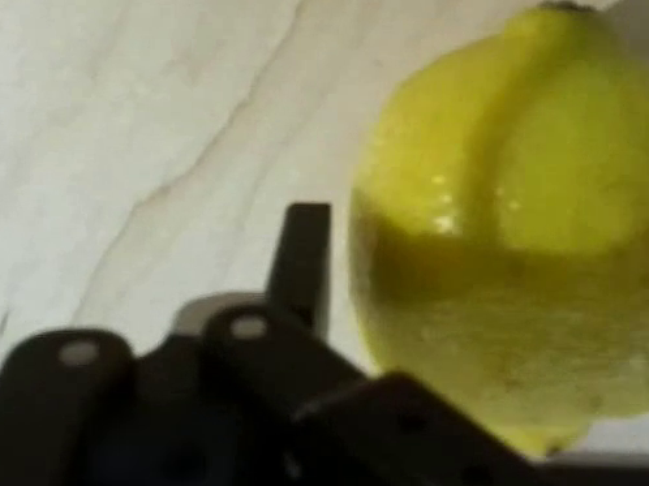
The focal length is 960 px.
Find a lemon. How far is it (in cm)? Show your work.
Location: (533, 186)
Edge pixels: (454, 51), (609, 415)
Span in pixels = √((609 − 454)² + (415 − 51)²) = 396 px
True span ≈ 6.5 cm
Depth = focal length × true span ÷ span in pixels = 960 × 6.5 ÷ 396 = 15.8 cm
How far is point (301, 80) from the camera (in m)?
0.198
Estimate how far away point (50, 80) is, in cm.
19.4
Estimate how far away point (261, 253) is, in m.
0.207
